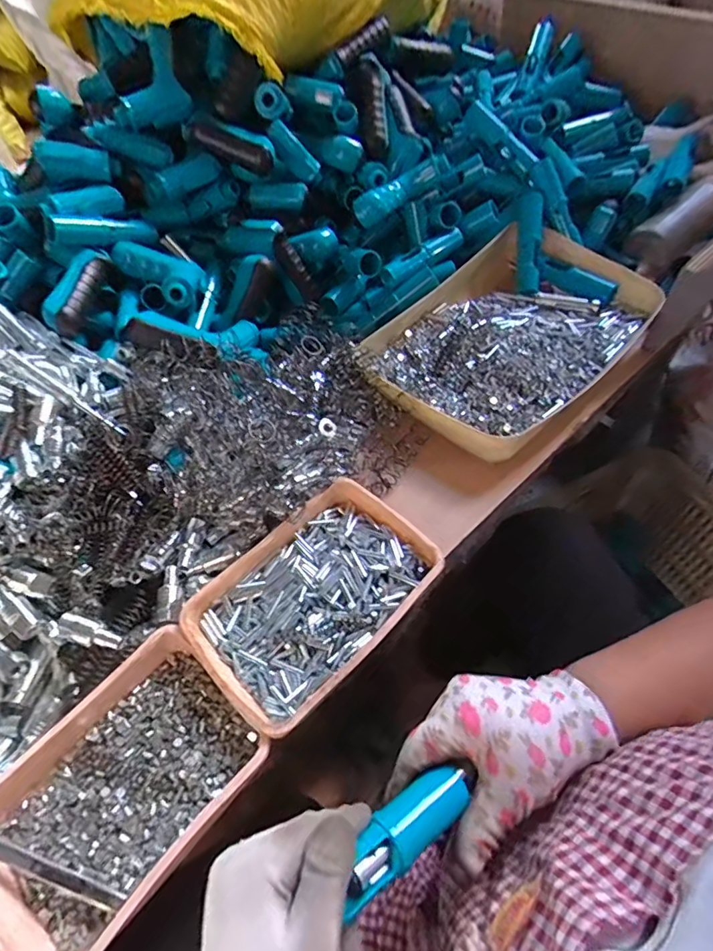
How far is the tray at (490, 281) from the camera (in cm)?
60.2
